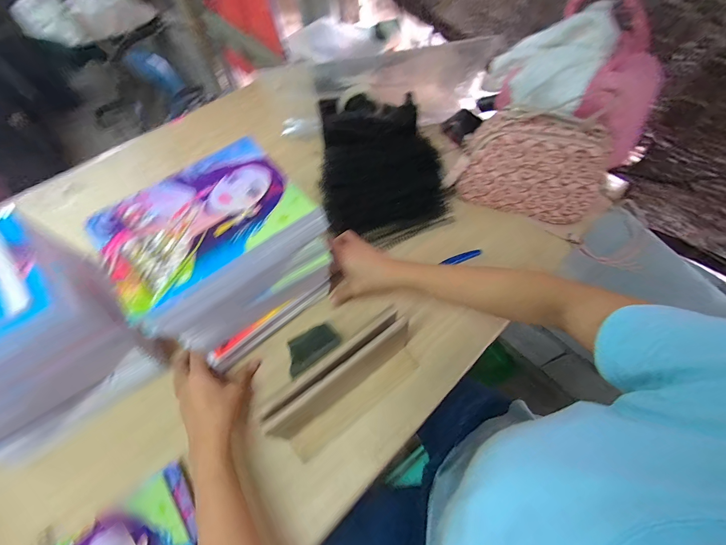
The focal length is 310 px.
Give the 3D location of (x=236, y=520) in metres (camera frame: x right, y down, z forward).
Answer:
(-0.127, 0.249, 0.316)

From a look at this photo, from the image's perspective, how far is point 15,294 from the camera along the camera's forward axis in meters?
0.27

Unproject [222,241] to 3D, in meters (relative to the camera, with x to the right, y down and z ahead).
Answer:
(-0.141, -0.031, 0.315)

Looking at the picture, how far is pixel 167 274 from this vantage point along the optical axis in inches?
11.67

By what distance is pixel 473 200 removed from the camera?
597 millimetres

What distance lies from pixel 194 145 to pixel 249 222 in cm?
55.7

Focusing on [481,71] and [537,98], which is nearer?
[537,98]

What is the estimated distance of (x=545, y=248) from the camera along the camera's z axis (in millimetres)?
566

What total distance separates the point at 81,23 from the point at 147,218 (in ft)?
8.16

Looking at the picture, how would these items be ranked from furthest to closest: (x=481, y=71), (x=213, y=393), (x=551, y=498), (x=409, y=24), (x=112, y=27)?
1. (x=112, y=27)
2. (x=409, y=24)
3. (x=481, y=71)
4. (x=213, y=393)
5. (x=551, y=498)

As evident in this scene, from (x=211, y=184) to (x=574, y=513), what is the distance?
1.387ft

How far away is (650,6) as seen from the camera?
0.57m

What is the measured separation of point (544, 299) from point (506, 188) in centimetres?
26.0

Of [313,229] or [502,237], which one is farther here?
[502,237]

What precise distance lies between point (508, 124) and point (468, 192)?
13.1 centimetres

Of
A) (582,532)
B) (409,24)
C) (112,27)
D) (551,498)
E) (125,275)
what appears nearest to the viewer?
(582,532)

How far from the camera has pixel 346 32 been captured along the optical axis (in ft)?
2.83

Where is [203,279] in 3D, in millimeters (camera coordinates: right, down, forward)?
(-149, 6, 294)

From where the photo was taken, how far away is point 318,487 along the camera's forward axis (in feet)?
1.27

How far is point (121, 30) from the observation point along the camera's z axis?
78.34 inches

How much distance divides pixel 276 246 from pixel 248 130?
0.54 metres

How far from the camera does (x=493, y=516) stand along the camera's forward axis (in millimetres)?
233
